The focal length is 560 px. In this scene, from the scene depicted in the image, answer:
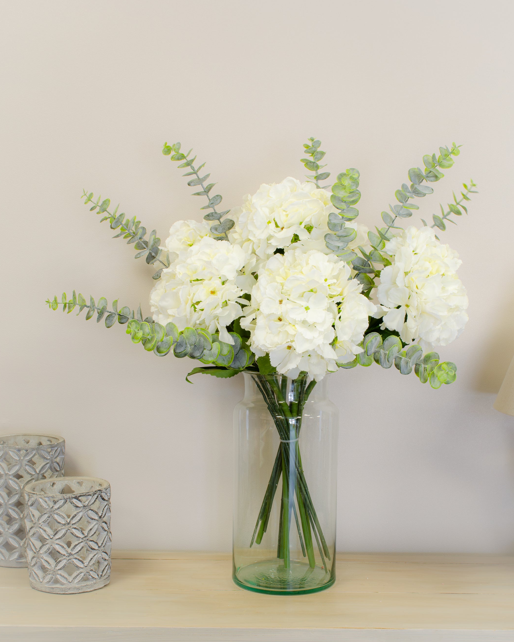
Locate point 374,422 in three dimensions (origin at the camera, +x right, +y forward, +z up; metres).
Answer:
(0.22, 1.04, -0.19)

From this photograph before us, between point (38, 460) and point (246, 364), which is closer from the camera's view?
point (246, 364)

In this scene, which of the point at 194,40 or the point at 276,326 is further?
the point at 194,40

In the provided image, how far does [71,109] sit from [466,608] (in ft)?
3.48

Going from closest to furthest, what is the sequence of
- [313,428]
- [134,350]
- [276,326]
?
[276,326] < [313,428] < [134,350]

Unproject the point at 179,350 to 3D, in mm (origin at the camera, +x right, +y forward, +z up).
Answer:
(-98, 711, -38)

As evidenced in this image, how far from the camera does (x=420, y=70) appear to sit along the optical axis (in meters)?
1.03

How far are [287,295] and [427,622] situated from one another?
1.62ft

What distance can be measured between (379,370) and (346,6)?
674 mm

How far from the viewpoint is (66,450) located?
105cm

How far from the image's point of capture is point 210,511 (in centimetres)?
105

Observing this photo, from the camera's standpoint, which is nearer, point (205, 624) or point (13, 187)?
point (205, 624)

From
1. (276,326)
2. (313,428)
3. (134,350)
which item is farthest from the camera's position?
(134,350)

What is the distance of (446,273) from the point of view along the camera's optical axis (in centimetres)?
77

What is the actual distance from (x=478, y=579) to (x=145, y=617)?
1.77 ft

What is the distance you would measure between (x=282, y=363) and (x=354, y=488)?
0.43 m

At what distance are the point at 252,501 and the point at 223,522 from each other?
19 cm

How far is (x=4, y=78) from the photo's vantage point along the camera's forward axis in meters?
1.03

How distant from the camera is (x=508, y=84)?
1.03m

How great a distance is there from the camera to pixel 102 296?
104 cm

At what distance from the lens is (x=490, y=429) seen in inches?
41.5

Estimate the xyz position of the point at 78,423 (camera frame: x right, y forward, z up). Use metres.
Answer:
(-0.33, 1.05, -0.19)

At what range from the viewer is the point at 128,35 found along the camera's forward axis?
103 centimetres
